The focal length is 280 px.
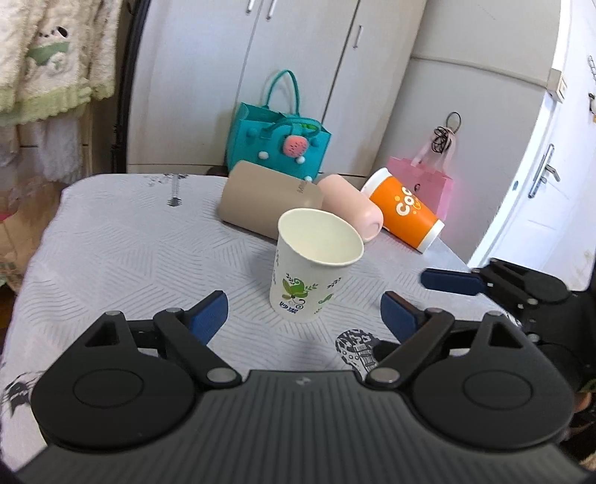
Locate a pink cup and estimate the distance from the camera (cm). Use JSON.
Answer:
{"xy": [352, 210], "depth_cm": 35.9}

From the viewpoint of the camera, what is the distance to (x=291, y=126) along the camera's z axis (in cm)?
77.3

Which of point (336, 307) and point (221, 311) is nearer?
point (221, 311)

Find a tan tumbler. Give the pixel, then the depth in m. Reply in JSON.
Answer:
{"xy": [268, 201], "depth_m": 0.292}

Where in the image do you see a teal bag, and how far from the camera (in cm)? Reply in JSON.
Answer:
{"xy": [281, 143], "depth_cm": 79.2}

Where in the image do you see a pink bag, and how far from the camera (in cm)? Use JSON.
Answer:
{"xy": [428, 184], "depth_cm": 93.0}

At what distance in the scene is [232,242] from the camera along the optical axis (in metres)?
0.302

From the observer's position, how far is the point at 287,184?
29.8 centimetres

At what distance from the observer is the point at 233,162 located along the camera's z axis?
797 mm

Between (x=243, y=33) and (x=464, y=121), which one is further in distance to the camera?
(x=464, y=121)

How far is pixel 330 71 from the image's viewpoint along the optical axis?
92.3 cm

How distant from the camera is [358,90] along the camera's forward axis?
1022 millimetres

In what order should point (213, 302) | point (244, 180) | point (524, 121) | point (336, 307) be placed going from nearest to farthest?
point (213, 302)
point (336, 307)
point (244, 180)
point (524, 121)

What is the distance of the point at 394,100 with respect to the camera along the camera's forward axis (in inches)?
44.68

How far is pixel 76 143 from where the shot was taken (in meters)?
0.651

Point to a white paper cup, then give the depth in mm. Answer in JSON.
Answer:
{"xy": [315, 266], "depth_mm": 189}

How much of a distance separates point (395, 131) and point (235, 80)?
0.764 meters

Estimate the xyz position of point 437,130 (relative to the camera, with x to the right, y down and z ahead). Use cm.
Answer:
(52.0, -38.1, 92.1)

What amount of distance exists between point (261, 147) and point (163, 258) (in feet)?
1.968

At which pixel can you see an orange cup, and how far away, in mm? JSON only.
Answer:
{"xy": [404, 214], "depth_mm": 404}

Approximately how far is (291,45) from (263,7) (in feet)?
0.573

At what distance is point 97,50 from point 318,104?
2.653ft

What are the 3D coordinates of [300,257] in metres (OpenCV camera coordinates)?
(0.000, 0.018, 0.188)
